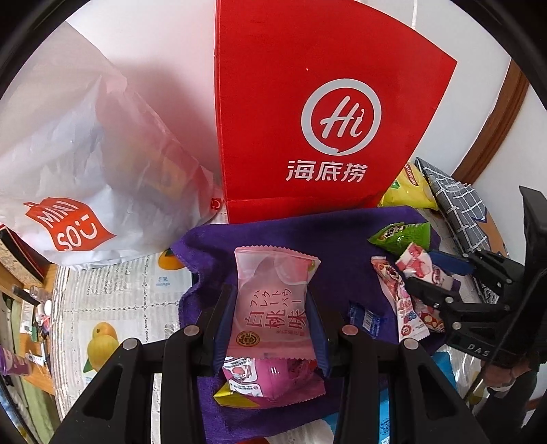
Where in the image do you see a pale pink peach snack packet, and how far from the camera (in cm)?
[272,307], 10.4 cm

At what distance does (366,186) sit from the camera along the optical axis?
24.0 cm

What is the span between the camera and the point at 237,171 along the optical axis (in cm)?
19.6

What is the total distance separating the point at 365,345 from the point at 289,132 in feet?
0.56

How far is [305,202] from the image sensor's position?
0.820 feet

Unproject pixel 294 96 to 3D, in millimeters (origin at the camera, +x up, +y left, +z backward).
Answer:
(113, -19, -140)

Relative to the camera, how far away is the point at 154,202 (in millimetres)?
169

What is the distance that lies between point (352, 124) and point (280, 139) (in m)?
0.07

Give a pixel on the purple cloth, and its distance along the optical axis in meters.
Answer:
[338,239], 0.268 meters

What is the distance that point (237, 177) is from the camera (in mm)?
202

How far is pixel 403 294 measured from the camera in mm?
210

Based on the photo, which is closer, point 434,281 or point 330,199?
point 434,281

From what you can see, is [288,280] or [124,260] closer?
[288,280]

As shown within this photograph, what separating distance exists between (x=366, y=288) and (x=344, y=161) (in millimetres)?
152

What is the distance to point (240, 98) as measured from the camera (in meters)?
0.13

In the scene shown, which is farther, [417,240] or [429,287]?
[417,240]

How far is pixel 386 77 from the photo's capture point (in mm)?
122

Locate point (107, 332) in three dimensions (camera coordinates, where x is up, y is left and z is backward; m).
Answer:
(-0.110, 0.188, -0.170)

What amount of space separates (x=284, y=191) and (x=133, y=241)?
17.3 cm
